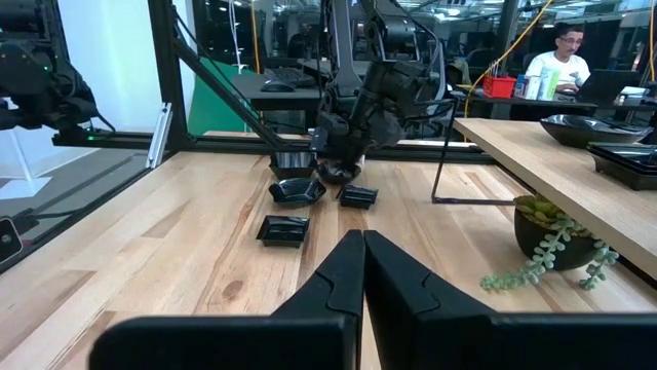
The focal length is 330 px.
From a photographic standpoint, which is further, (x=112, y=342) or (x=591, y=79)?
(x=591, y=79)

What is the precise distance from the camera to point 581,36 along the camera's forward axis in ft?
8.490

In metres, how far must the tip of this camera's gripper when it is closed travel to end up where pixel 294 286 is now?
0.264

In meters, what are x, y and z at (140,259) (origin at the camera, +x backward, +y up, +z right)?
(-0.378, -0.085, -0.222)

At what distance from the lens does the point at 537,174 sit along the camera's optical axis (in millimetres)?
278

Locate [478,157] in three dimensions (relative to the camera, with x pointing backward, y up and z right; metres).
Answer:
(-0.755, 0.063, 0.330)

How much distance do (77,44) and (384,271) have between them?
322.7 centimetres

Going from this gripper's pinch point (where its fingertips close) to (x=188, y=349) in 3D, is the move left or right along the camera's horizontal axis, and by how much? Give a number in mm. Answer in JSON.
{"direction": "left", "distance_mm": 26}

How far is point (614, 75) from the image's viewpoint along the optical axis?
8.267 feet

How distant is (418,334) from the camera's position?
56 millimetres

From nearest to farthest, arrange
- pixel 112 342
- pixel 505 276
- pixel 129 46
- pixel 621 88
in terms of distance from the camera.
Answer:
pixel 112 342
pixel 505 276
pixel 621 88
pixel 129 46

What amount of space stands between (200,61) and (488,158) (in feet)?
2.167

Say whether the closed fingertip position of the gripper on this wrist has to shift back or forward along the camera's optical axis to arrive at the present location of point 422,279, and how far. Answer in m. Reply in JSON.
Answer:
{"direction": "back", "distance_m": 0.039}

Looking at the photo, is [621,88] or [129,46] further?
[129,46]

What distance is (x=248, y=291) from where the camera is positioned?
342 mm

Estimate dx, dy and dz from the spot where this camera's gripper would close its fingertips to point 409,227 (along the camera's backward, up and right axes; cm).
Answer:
(-36.8, -4.2, 9.7)

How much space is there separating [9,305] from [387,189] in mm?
504

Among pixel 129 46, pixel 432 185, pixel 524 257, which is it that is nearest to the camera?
pixel 524 257

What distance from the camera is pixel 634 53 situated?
3101 millimetres

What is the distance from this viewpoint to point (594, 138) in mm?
349

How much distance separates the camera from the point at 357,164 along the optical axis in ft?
2.069

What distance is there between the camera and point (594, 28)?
10.178 feet

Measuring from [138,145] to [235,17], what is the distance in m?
3.115

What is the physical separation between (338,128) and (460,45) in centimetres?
346.9

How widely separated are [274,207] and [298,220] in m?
0.082

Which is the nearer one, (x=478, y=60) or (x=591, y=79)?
(x=591, y=79)

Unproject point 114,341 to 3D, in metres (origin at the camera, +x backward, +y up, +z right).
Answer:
(-0.035, -0.017, -0.023)
